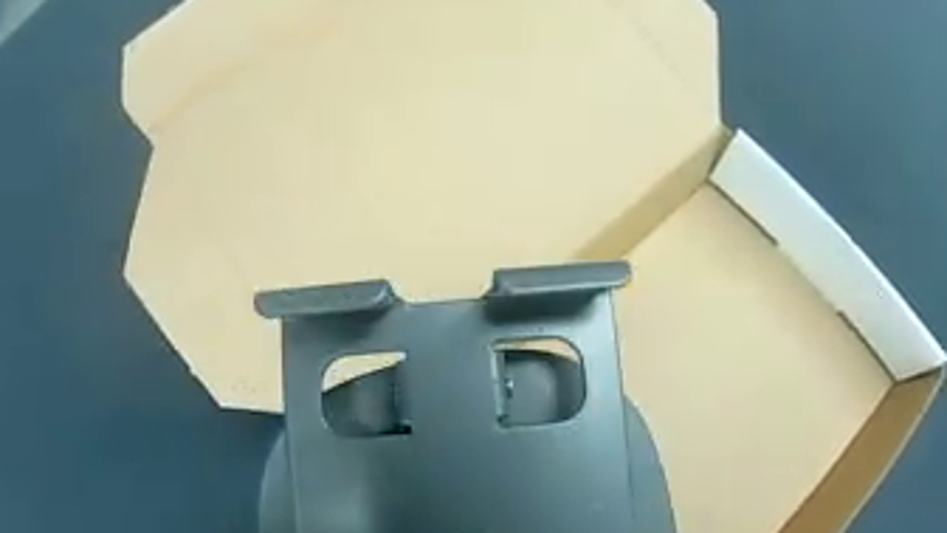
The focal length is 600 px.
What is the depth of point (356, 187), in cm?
20.8
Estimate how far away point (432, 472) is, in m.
0.10
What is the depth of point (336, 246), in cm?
20.6
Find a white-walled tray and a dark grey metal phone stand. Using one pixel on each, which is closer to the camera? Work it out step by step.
White-walled tray: pixel (827, 243), depth ~ 22.7 cm
Dark grey metal phone stand: pixel (460, 500), depth ~ 10.1 cm
Compare the depths: 10.1 < 22.7
Answer: dark grey metal phone stand
